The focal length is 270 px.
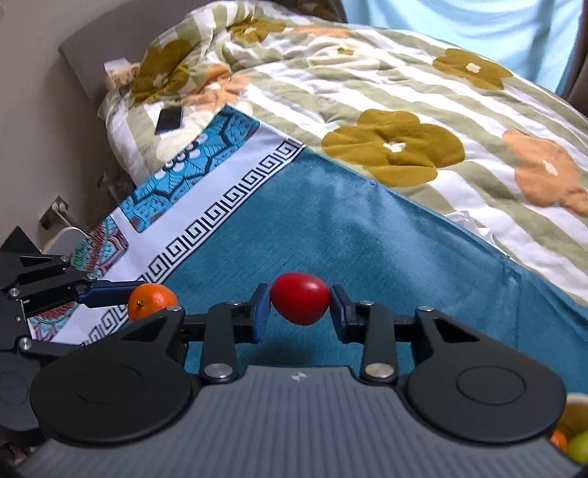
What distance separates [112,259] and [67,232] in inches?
2.66

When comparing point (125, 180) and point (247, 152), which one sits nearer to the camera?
point (247, 152)

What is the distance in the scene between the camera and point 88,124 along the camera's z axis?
867 millimetres

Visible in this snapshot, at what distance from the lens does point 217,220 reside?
243 millimetres

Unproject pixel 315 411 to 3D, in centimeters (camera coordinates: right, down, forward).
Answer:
(0.3, 3.6, 4.5)

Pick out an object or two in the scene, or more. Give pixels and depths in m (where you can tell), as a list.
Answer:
- glossy red egg-shaped fruit (300, 298): 0.131 m
- bowl (573, 408)

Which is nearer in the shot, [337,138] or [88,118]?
[337,138]

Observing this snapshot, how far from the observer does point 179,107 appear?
0.76 m

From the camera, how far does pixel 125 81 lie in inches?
31.37

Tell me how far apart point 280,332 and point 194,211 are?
0.14 meters

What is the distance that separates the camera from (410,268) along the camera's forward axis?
0.19m

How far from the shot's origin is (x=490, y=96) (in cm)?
58.6

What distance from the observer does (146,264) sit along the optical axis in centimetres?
22.6

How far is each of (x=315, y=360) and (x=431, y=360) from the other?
125mm

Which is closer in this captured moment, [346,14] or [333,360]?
[333,360]

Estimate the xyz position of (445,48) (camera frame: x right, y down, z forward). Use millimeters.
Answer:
(547, -655, 744)

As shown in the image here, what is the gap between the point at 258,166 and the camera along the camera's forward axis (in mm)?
272

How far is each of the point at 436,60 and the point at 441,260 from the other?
0.88 meters
